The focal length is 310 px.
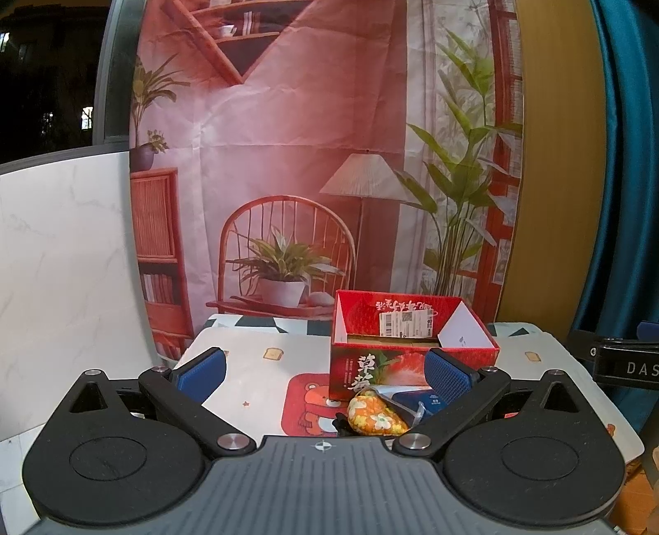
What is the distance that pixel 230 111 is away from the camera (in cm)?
75.5

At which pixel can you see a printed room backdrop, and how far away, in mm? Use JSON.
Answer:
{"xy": [309, 164], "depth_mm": 803}

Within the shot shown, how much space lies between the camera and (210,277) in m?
0.94

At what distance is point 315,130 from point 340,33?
31.3 cm

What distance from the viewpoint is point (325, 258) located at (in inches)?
35.35

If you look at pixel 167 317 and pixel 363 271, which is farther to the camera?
pixel 167 317

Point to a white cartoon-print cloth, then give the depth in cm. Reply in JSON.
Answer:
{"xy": [263, 370], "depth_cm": 62.3}

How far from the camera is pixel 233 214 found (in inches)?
33.91

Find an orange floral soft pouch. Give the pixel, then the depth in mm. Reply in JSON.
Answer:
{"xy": [375, 417], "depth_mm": 400}

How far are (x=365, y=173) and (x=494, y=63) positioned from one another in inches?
22.17

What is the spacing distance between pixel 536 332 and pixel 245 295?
925 millimetres

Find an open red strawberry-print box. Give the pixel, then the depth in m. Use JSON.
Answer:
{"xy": [412, 350], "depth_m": 0.494}

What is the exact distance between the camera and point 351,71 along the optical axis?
70.4 centimetres

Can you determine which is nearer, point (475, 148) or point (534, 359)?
point (534, 359)

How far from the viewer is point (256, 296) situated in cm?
95.2

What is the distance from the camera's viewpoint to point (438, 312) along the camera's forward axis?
2.324 ft

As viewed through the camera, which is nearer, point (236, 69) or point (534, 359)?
point (534, 359)

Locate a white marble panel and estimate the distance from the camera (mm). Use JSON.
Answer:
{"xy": [61, 268], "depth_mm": 824}

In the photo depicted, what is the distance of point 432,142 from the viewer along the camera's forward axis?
764 mm

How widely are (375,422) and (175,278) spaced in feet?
2.69

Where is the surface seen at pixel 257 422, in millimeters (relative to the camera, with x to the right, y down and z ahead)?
(-119, 247, 486)

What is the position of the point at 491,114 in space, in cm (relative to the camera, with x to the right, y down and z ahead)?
(49.0, -48.9, 71.6)
